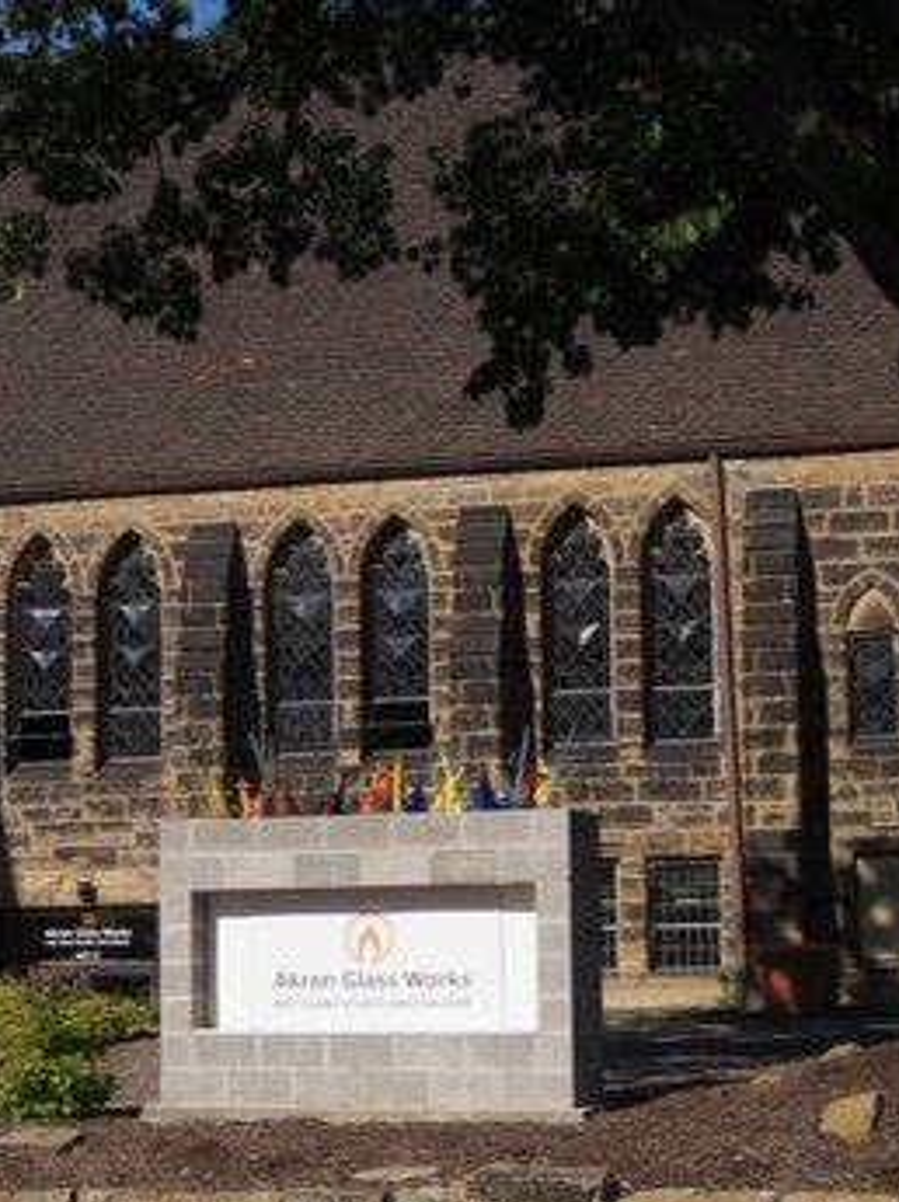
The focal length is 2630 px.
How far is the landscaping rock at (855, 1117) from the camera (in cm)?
1378.1
